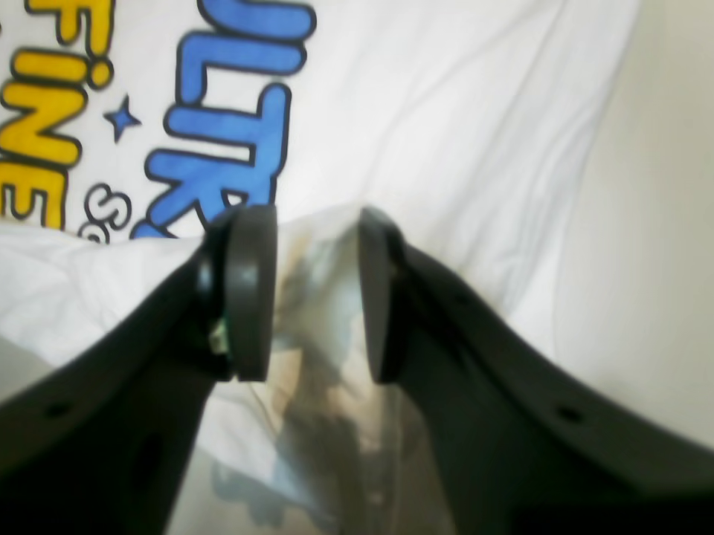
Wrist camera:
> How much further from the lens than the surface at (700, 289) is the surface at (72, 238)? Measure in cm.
by 5.3 cm
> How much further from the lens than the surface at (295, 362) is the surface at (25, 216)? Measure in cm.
by 4.0 cm
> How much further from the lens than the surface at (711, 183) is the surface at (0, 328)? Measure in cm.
by 5.8 cm
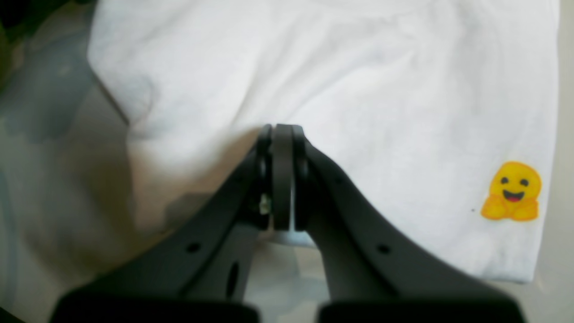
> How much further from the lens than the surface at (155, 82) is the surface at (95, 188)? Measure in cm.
by 2.8 cm
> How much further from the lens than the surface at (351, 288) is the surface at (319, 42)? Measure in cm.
by 6.8 cm
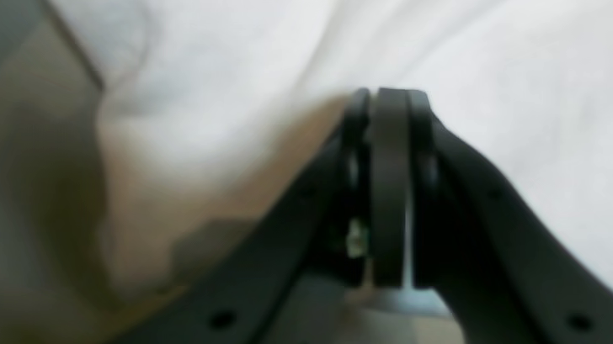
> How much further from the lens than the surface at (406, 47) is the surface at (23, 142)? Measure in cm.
by 2.9 cm
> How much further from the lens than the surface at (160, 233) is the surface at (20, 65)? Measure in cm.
by 2.9 cm
